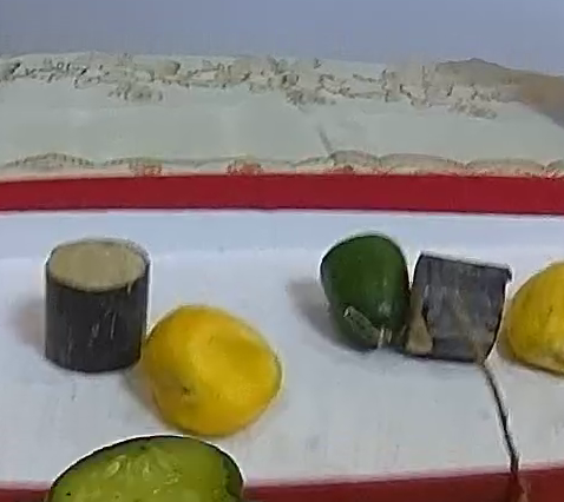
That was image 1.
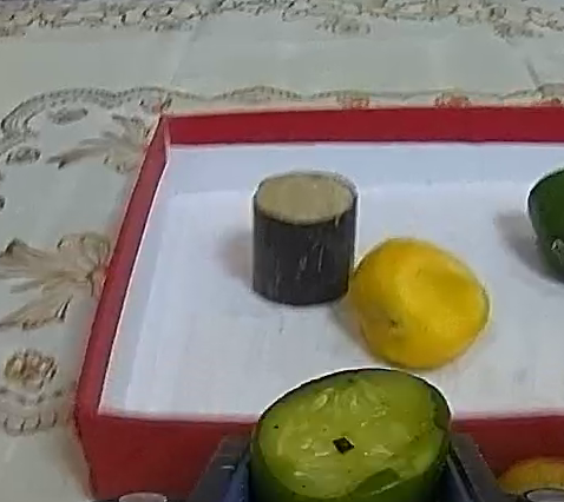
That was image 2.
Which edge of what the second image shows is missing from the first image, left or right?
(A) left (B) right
A
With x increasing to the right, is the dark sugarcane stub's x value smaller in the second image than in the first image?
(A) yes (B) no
B
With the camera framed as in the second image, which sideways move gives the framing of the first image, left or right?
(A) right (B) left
A
